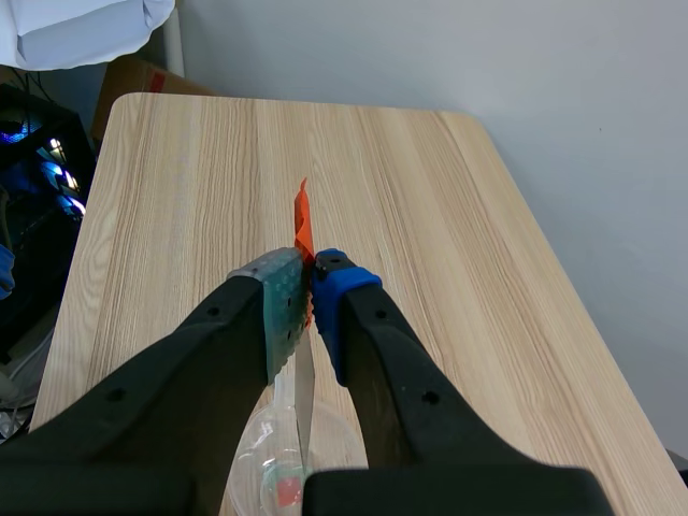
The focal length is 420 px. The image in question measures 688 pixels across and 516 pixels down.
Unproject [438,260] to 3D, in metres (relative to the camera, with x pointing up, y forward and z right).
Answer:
(-0.006, 0.537, 0.111)

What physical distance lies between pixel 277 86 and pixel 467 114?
406 mm

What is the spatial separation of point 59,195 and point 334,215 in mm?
840

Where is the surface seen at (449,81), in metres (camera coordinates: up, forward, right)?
(0.306, 0.734, 0.174)

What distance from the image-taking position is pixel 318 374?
419mm

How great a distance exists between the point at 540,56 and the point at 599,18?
8.7 cm

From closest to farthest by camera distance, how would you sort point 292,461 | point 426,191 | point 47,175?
point 292,461
point 426,191
point 47,175

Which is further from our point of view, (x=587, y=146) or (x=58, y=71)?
(x=58, y=71)

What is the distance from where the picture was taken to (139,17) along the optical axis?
0.685m

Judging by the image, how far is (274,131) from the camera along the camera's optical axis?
0.631m

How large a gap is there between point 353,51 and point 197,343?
801 mm

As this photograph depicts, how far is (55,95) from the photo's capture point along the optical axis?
106.1 centimetres

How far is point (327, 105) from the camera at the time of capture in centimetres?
69.4

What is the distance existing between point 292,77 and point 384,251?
1.698 ft

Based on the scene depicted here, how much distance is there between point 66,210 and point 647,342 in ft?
4.633

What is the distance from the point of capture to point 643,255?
0.783m

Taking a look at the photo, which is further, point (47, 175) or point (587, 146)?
point (47, 175)

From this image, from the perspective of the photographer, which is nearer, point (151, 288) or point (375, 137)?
point (151, 288)

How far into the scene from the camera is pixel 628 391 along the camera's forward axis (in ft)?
1.547

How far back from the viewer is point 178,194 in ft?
1.721

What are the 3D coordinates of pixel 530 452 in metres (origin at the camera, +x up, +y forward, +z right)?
(-0.193, 0.409, 0.177)

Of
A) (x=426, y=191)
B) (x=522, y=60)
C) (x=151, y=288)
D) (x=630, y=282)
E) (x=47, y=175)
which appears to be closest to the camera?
(x=151, y=288)

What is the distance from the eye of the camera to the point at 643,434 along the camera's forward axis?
442mm
